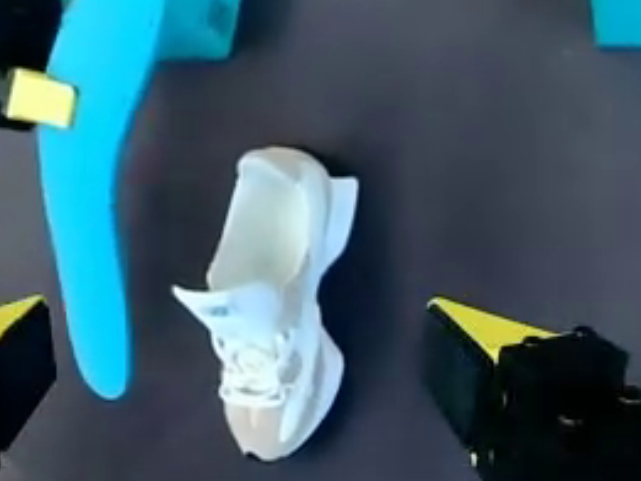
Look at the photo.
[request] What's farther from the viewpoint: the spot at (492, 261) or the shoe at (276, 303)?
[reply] the spot at (492, 261)
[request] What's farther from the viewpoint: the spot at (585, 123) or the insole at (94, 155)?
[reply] the spot at (585, 123)
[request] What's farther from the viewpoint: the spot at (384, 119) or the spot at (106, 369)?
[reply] the spot at (384, 119)
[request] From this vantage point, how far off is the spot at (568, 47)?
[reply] 0.427m
